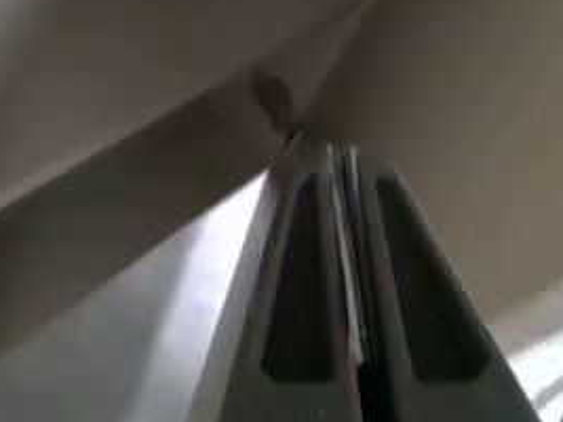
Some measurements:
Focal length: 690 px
<question>Does the gap between the lens and the surface at (300, 66) exceed 30 cm?</question>
<answer>yes</answer>
<question>For this image, is the camera closer to the surface at (3, 374) or not, when compared with the shelf located at (104, 9)?</question>
<answer>no</answer>
<question>Compute the depth of the surface at (7, 171) in camera coordinates. Give it in centimetres.</question>
<answer>38.1 cm</answer>
